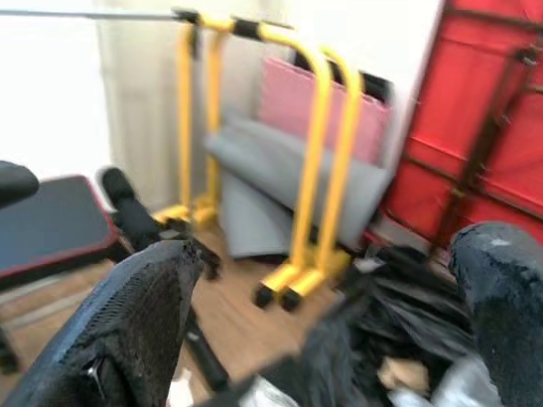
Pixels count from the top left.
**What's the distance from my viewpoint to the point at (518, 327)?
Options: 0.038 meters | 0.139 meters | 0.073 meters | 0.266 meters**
0.073 meters

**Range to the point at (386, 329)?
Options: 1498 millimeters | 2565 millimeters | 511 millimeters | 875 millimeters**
875 millimeters

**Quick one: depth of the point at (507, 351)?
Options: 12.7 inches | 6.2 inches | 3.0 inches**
3.0 inches

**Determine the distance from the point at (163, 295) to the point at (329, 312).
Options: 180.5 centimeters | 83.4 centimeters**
83.4 centimeters

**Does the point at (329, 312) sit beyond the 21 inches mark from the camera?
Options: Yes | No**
Yes

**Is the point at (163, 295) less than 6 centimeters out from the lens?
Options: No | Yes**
No

